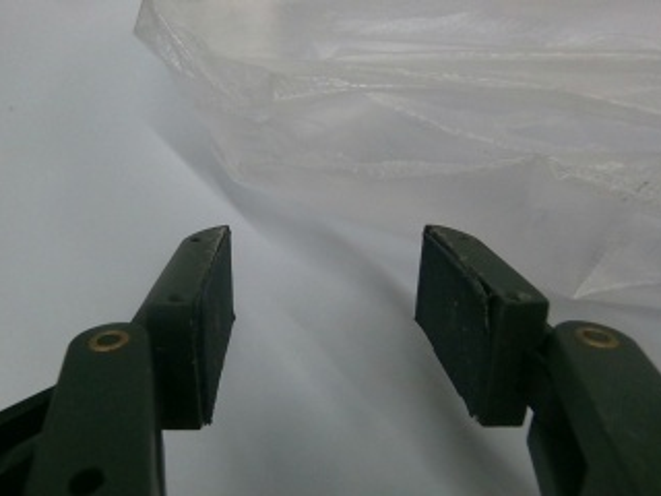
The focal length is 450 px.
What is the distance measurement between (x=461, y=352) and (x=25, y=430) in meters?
0.070

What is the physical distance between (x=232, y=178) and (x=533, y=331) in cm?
11.3

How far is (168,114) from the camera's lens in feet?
0.576

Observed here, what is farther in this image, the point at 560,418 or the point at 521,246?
the point at 521,246

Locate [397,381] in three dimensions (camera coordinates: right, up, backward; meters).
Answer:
(0.017, -0.035, -0.118)

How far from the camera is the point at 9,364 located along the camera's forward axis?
13.6cm

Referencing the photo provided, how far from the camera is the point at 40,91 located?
196mm

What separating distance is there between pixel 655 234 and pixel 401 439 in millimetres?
86

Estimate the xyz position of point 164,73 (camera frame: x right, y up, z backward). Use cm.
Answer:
(-7.1, 7.5, -18.7)

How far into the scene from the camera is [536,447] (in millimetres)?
73

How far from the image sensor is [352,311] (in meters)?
0.128

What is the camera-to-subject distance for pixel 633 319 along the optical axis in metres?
0.117

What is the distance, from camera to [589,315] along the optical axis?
0.389ft

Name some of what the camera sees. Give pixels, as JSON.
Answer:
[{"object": "bag", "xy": [505, 102]}]

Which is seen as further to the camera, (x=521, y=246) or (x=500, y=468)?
(x=521, y=246)

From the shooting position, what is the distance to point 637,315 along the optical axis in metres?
0.117

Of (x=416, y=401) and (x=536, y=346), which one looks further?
(x=416, y=401)

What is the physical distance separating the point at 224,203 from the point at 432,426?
0.094 metres
